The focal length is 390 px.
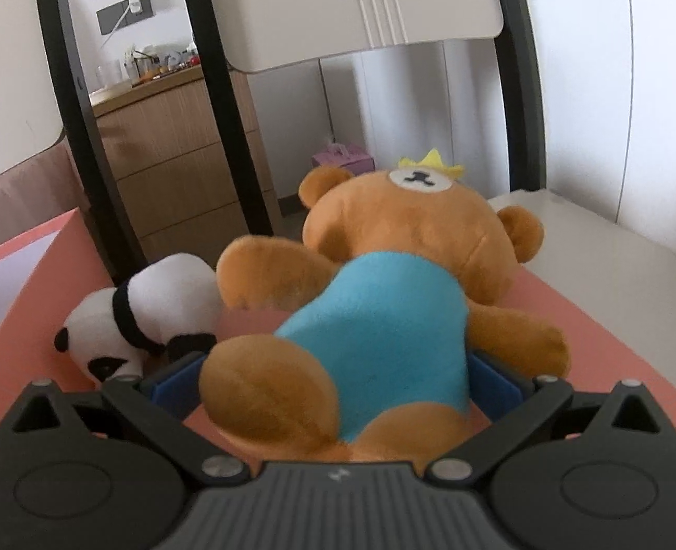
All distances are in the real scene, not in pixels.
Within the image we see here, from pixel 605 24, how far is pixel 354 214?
1.065ft

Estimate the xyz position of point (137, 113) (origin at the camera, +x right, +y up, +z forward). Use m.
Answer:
(-0.405, 0.322, 0.659)

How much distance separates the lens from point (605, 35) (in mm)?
250

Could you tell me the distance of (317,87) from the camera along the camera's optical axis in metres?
1.180

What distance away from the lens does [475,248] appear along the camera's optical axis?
17.1cm

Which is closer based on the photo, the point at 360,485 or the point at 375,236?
the point at 360,485

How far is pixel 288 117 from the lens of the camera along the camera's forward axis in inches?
47.14

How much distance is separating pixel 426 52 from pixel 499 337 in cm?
61.3

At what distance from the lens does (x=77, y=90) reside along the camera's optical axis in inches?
10.24

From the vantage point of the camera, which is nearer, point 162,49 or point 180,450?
point 180,450

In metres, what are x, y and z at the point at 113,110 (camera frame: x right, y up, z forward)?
(-0.449, 0.326, 0.634)

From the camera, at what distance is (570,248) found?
0.309m

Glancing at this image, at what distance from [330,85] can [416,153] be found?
20.78 inches

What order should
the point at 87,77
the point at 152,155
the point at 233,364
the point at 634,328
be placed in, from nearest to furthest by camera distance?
the point at 233,364 → the point at 634,328 → the point at 152,155 → the point at 87,77

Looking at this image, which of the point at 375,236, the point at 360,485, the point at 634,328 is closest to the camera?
the point at 360,485

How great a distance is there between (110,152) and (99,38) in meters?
0.558

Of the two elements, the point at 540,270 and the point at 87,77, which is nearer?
the point at 540,270

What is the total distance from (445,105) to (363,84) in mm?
365

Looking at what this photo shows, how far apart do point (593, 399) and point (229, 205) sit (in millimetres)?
845

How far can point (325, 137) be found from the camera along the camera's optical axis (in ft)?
4.180

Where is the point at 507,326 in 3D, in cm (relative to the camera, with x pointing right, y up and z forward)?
(6.3, -1.9, 13.4)

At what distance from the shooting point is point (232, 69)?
0.295 metres

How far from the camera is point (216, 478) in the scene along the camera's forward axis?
5.5 cm
